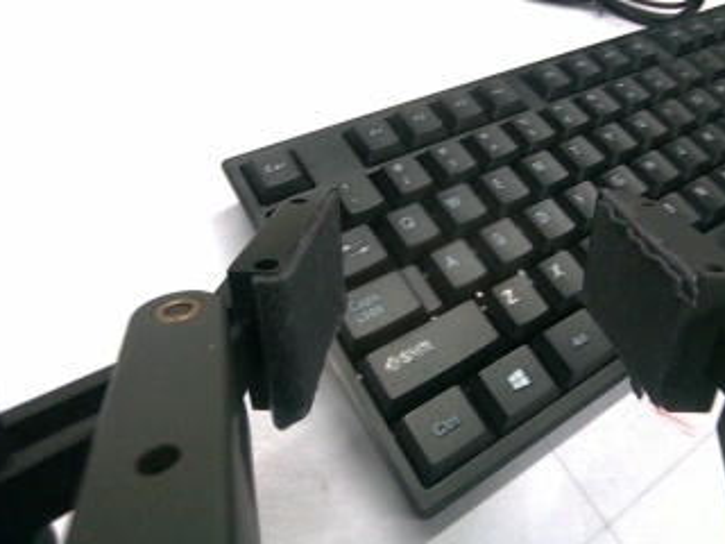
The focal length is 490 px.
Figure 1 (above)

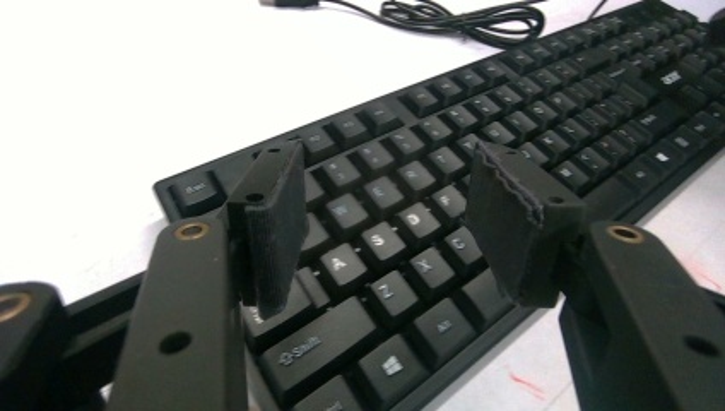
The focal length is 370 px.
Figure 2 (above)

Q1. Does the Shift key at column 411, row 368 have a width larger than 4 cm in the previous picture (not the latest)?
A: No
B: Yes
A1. A: No

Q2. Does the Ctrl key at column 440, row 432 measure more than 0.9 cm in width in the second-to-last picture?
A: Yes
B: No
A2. A: Yes

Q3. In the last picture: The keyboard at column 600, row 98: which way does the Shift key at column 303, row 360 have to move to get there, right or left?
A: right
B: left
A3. A: right

